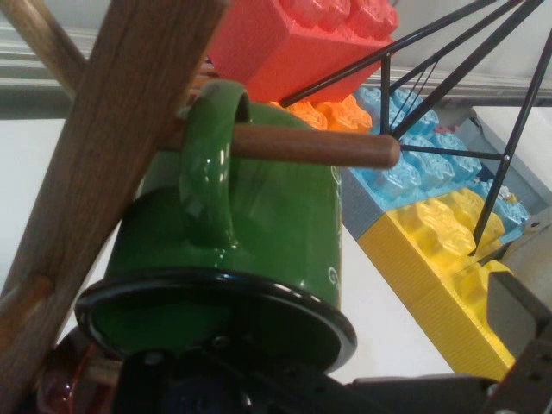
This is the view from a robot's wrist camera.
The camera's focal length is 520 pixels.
Query: camera to the point at (448, 49) distance pls
Result: 103.5 centimeters
Query: camera to the mug rack at (95, 172) distance pls
Result: 14.0 centimeters
Query: camera to the green mug at (259, 224) distance pls
Result: 15.5 centimeters
Query: camera to the point at (267, 30) distance pls
Result: 70.7 centimeters
Query: camera to the point at (474, 200) distance pls
Result: 102.6 centimeters
